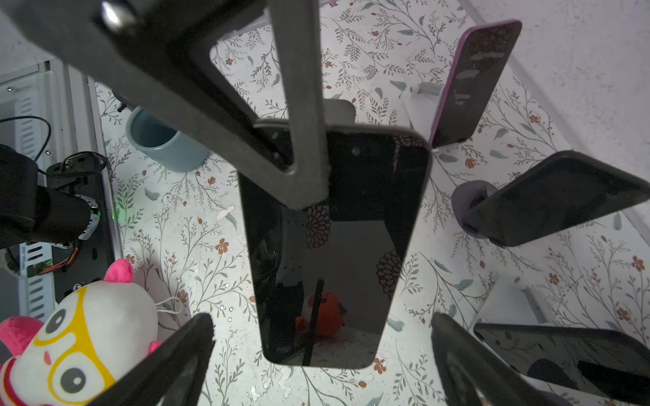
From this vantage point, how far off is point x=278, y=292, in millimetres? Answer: 117 millimetres
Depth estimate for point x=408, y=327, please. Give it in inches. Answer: 11.7 inches
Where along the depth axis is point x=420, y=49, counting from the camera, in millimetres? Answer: 425 millimetres
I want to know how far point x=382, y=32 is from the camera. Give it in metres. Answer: 0.435 metres
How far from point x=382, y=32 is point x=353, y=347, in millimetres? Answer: 493 millimetres
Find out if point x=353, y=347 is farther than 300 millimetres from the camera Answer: no
